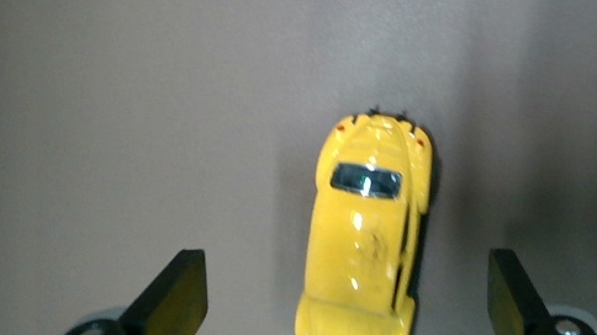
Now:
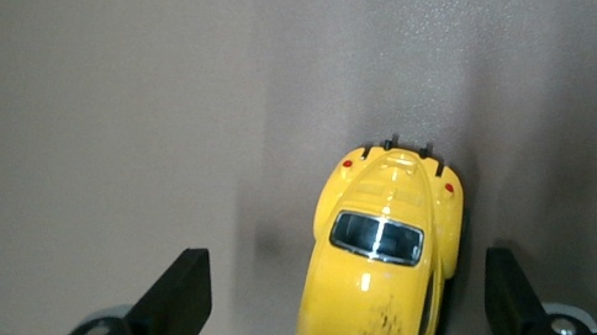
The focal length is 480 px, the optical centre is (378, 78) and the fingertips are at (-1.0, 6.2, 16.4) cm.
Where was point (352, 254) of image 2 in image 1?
[347, 192]
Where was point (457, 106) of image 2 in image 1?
[424, 81]
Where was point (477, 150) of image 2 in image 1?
[442, 115]
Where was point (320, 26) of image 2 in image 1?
[313, 21]
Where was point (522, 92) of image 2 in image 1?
[474, 68]
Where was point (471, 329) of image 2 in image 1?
[443, 254]
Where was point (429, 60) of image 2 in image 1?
[402, 46]
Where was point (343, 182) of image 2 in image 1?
[338, 142]
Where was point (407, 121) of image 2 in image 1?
[386, 94]
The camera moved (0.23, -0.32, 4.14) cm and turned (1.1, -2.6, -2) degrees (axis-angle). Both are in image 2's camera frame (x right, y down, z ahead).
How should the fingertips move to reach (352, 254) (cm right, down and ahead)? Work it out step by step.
Match in image 1: (347, 192)
Lens distortion: small
Without the rotation = (347, 192) rotated by (-1.1, 2.6, 2) degrees = (365, 201)
Shift in y = 201 − 254 = -53 px
Pixels from centre = 201 − 78 = 123 px
Depth = (focal length × move down − pixels from centre × move ahead) ÷ shift = (480 × (-0.32) − 123 × 4.14) ÷ (-53) = (-153.6 − 509.22) ÷ (-53) = -662.82 ÷ (-53) = 12.5 cm
Right of the camera = (x − centre x) × depth ÷ focal length = (352 − 378) × 12.5 ÷ 480 = -0.7 cm
Down from the camera = (y − centre y) × depth ÷ focal length = (254 − 78) × 12.5 ÷ 480 = 4.6 cm
From the fingertips = (right, down, depth) − fingertips = (-0.7, 4.6, 12.5) − (-1.0, 6.2, 16.4) = (0.3, -1.6, -3.9) cm
Between the fingers? no
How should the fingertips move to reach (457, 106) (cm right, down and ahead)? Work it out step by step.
Match in image 1: (424, 81)
Lens distortion: small
Without the rotation = (424, 81) rotated by (-1.1, 2.6, 2) degrees = (446, 92)
Shift in y = 92 − 106 = -14 px
Pixels from centre = 92 − 78 = 14 px
Depth = (focal length × move down − pixels from centre × move ahead) ÷ shift = (480 × (-0.32) − 14 × 4.14) ÷ (-14) = (-153.6 − 57.96) ÷ (-14) = -211.56 ÷ (-14) = 15.1 cm
Right of the camera = (x − centre x) × depth ÷ focal length = (457 − 378) × 15.1 ÷ 480 = 2.5 cm
Down from the camera = (y − centre y) × depth ÷ focal length = (106 − 78) × 15.1 ÷ 480 = 0.9 cm
From the fingertips = (right, down, depth) − fingertips = (2.5, 0.9, 15.1) − (-1.0, 6.2, 16.4) = (3.5, -5.3, -1.3) cm
Between the fingers? no
